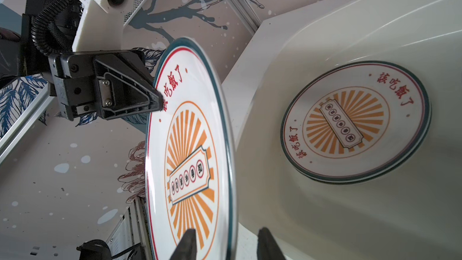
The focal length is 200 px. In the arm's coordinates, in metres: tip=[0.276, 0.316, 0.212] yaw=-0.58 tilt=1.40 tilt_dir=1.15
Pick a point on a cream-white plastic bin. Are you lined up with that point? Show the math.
Cream-white plastic bin: at (408, 236)
Going straight down, the gripper lands at: (224, 237)
Error right in the image ≈ 0.065 m
Error up in the image ≈ 0.040 m
Image right, in the arm's axes = (cos(yaw), sin(yaw)) = (cos(-0.58), sin(-0.58)) = (0.836, -0.548)
Image up, in the arm's axes = (-sin(yaw), cos(yaw)) = (0.548, 0.836)
Move = error right × image right + error up × image up = 0.065 × (0.836, -0.548) + 0.040 × (0.548, 0.836) = (0.076, -0.002) m
Target = tip + move = (0.276, 0.316) + (0.076, -0.002) = (0.352, 0.314) m
Distance to move = √(0.076² + (-0.002)²) = 0.076 m
Lined up (within 0.02 m)? 0.076 ≥ 0.02, so no
